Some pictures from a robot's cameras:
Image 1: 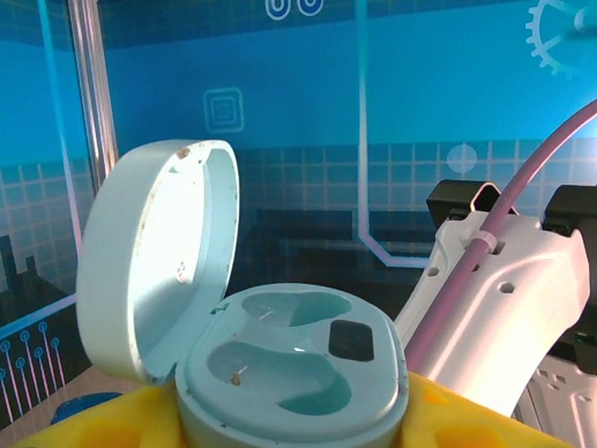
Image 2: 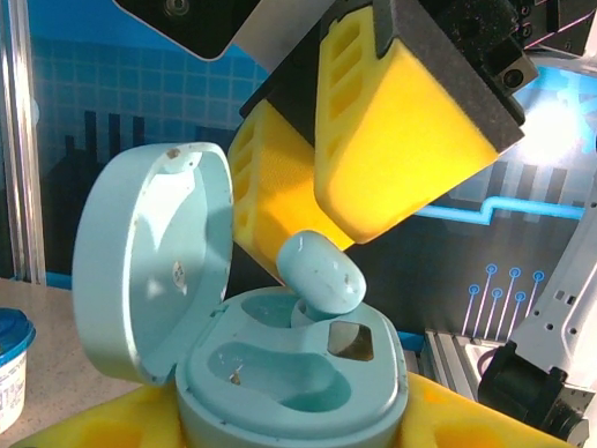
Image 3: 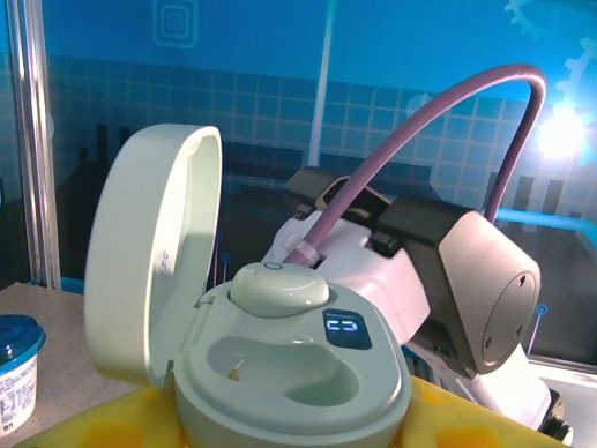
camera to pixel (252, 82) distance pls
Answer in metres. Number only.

0.716

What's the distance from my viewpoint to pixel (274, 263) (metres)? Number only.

0.099

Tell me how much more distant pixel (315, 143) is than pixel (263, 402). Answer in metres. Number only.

0.660

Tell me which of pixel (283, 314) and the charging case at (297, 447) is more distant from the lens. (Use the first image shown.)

pixel (283, 314)

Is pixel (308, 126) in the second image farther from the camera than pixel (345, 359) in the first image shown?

Yes.

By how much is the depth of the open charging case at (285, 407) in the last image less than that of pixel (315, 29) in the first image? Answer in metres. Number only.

0.658

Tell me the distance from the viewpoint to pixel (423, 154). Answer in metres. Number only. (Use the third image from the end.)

0.718

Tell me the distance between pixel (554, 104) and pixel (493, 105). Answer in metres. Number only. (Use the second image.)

0.635

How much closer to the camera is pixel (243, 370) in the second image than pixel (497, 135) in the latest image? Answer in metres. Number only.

0.601

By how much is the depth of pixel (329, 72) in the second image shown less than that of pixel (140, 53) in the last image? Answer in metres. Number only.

0.618

